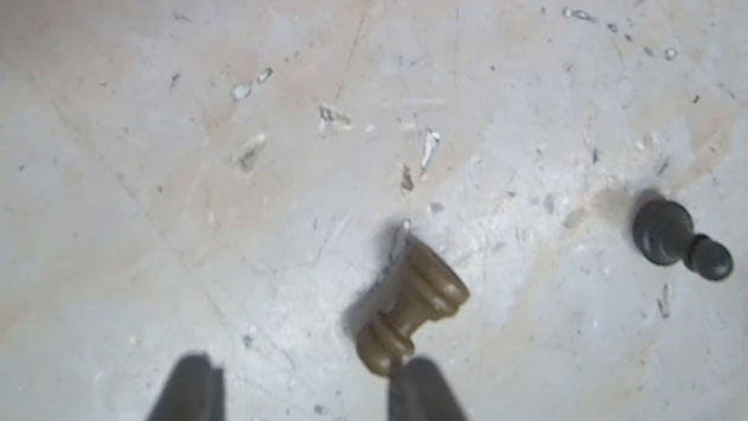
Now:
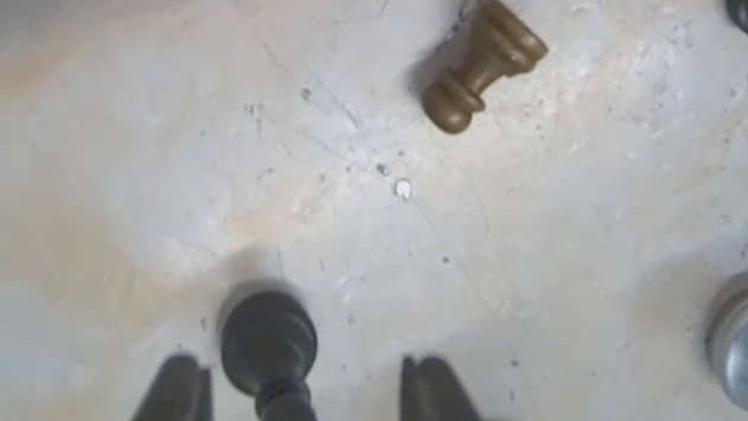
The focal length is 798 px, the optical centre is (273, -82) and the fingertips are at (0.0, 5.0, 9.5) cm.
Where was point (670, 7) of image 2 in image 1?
[582, 239]
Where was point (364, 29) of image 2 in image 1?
[301, 275]
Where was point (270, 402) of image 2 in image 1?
out of view
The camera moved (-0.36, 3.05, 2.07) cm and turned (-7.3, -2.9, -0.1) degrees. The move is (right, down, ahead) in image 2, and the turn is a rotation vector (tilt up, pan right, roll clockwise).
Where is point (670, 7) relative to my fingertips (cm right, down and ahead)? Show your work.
Same point in image 1: (582, 239)
Lens distortion: small, but non-square pixels can throw off triangulation
Depth by eye ≈ 18.1 cm
Right of the camera = (x − centre x) × depth / focal length = (670 − 273) × 18.1 / 798 = 9.0 cm
Down from the camera = (y − centre y) × depth / focal length = (7 − (-82)) × 18.1 / 798 = 2.0 cm
Offset = (right, down, depth) − fingertips = (9.0, 2.0, 18.1) − (0.0, 5.0, 9.5) = (9.0, -3.0, 8.6) cm
Between the fingers? no
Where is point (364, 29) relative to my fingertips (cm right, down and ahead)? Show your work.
Same point in image 1: (301, 275)
Lens distortion: small, but non-square pixels can throw off triangulation
Depth by eye ≈ 16.7 cm
Right of the camera = (x − centre x) × depth / focal length = (364 − 273) × 16.7 / 798 = 1.9 cm
Down from the camera = (y − centre y) × depth / focal length = (29 − (-82)) × 16.7 / 798 = 2.3 cm
Offset = (right, down, depth) − fingertips = (1.9, 2.3, 16.7) − (0.0, 5.0, 9.5) = (1.9, -2.7, 7.2) cm
Between the fingers? no
